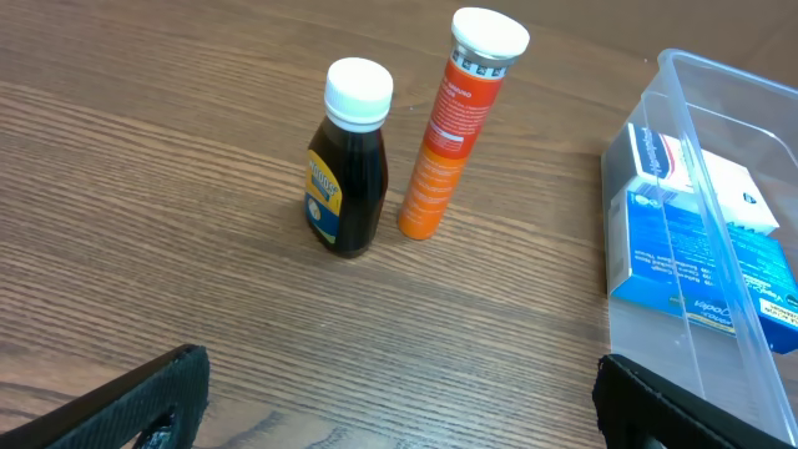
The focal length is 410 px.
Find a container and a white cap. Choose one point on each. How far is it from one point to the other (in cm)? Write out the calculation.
Container: pixel (748, 362), depth ≈ 16.0 cm
White cap: pixel (358, 92), depth ≈ 17.2 cm
Gap in the image plane ≈ 19.2 cm
Depth gap = 17.2 - 16.0 = 1.2 cm
Straight-line distance = √(gap in the image plane² + depth gap²) = √(19.2² + 1.2²) = 19.2 cm
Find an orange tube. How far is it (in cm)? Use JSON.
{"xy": [455, 125], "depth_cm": 19.9}
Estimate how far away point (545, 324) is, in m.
0.251
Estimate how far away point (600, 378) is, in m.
0.094
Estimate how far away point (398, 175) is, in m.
0.306
